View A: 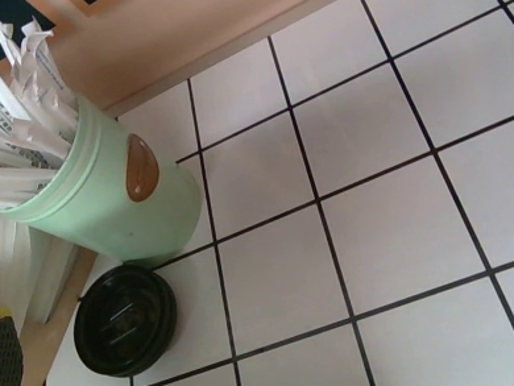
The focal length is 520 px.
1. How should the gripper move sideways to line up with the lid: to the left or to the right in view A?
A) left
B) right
A
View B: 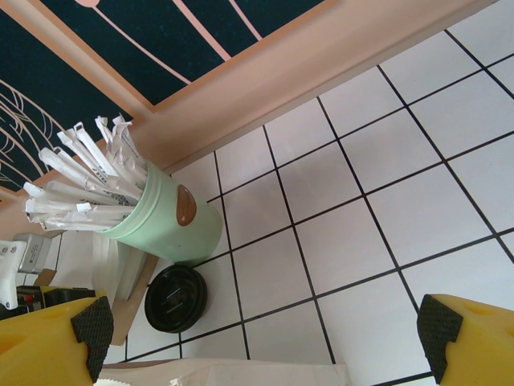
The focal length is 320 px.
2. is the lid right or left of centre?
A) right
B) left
B
